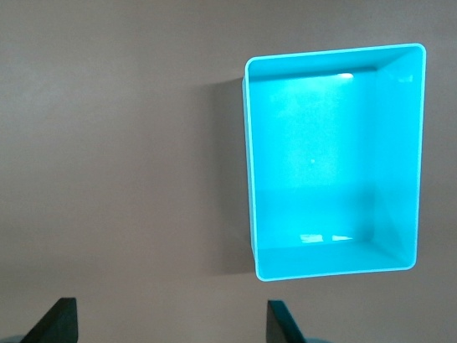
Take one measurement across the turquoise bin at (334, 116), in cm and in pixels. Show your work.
Real size ≈ 31.9 cm
Edge pixels: (333, 50), (345, 273)
Size in the image = √((345 - 333)² + (273 - 50)²) = 223 px
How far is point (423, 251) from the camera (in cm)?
58.0
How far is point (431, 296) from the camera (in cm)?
59.6
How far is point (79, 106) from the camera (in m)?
0.539
